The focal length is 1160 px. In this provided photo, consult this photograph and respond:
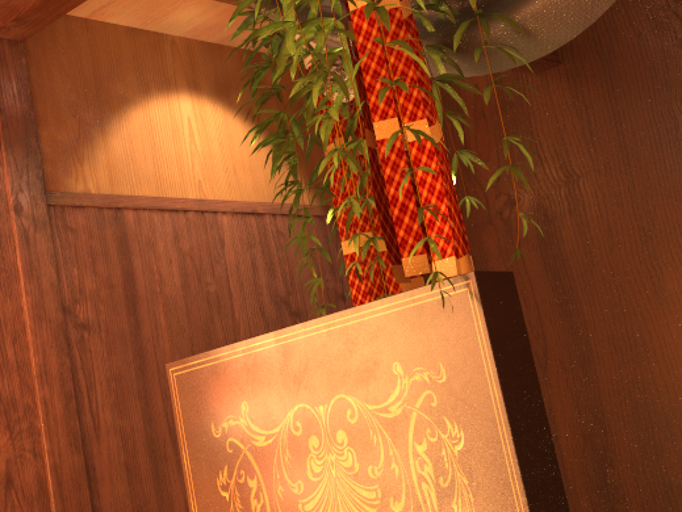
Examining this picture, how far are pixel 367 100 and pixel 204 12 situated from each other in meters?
1.71

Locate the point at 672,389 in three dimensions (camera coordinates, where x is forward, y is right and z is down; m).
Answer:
(4.22, 1.20, 0.48)

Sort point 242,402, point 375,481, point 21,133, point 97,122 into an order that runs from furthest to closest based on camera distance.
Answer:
1. point 97,122
2. point 21,133
3. point 242,402
4. point 375,481

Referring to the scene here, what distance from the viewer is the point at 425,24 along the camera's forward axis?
249 cm

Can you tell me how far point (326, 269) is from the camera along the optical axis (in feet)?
14.4

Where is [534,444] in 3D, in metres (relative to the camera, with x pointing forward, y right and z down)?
(2.11, 0.35, 0.34)

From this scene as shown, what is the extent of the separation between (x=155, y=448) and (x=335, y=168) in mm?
1543

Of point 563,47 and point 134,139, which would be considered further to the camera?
point 563,47

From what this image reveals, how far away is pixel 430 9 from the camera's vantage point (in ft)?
8.00

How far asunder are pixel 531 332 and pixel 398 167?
245 centimetres

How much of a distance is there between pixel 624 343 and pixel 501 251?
64 cm

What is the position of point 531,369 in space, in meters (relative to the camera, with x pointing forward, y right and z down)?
(2.18, 0.36, 0.21)

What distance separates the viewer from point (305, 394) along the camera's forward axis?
2331 mm

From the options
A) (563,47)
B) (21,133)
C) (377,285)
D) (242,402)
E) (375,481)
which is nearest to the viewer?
(375,481)

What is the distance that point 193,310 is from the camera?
3841 mm

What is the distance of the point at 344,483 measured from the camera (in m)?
2.27

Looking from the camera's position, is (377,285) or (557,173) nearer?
(377,285)

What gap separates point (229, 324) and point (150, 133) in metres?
0.70

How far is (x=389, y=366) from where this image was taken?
2.21m

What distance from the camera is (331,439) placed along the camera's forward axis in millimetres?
2291

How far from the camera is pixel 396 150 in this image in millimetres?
2293

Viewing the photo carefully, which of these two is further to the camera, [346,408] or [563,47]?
[563,47]

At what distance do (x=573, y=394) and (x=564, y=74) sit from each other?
4.08ft
